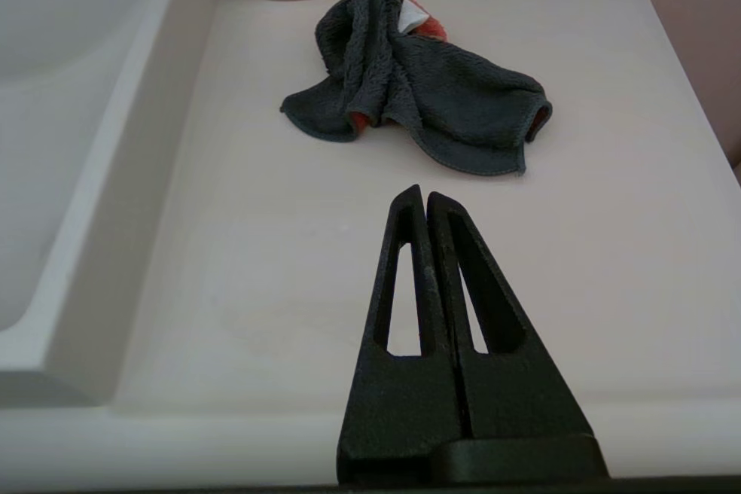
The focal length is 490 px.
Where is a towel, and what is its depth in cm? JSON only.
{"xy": [422, 88], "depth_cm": 31.9}
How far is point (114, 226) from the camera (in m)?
0.265
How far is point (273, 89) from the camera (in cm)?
36.2
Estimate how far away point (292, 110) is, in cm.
34.1
